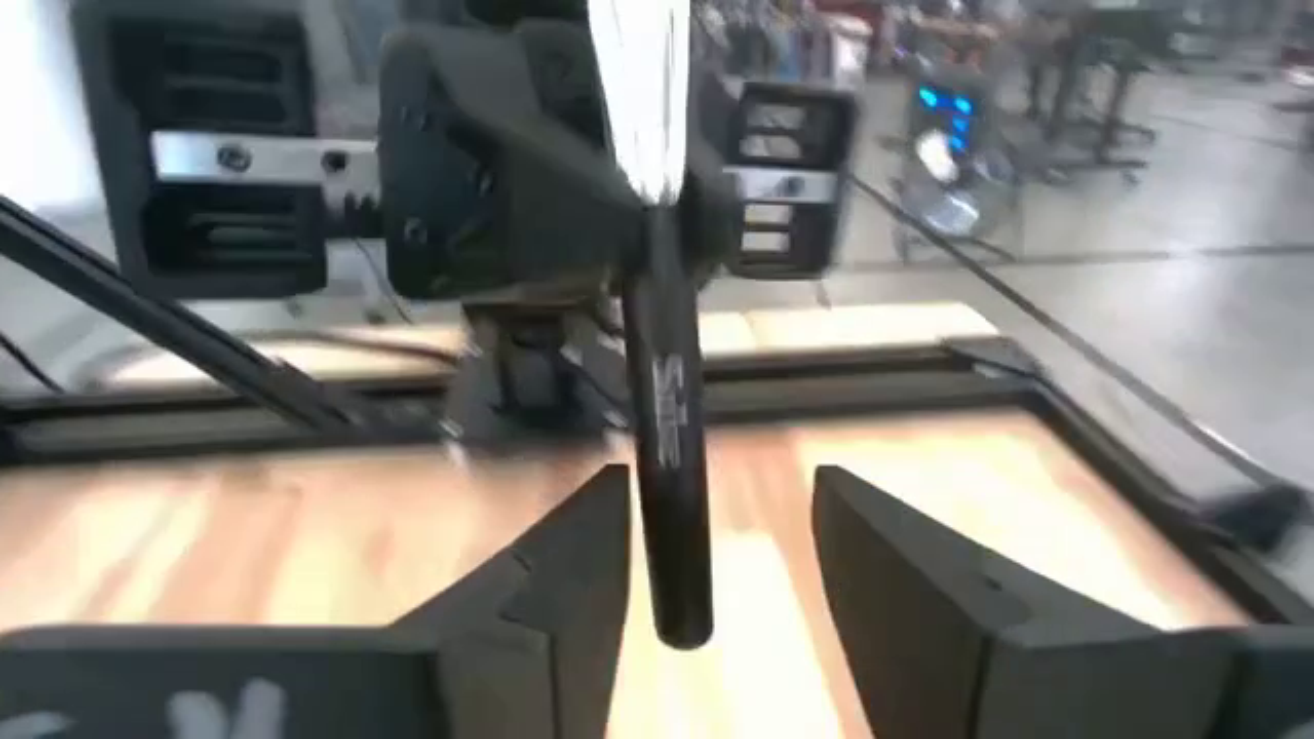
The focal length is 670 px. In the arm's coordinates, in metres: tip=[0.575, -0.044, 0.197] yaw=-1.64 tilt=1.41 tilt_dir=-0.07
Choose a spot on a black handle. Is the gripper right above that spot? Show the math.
Black handle: at (660, 294)
Spot straight below the gripper: (721, 492)
Offset right in the picture: about -0.012 m
Offset up in the picture: about 0.008 m
Picture right, in the arm's axes = (cos(yaw), sin(yaw)) = (cos(-1.64), sin(-1.64)) = (-0.069, -0.998)
Picture up, in the arm's axes = (-sin(yaw), cos(yaw)) = (0.998, -0.069)
Move = offset right * picture right + offset up * picture up = -0.012 * (-0.069, -0.998) + 0.008 * (0.998, -0.069) = (0.009, 0.011) m
Goal = tip + move = (0.575, -0.044) + (0.009, 0.011) = (0.584, -0.033) m
Distance to move = sqrt(0.009^2 + 0.011^2) = 0.014 m
Lined up (within 0.02 m)? 0.014 < 0.02, so yes
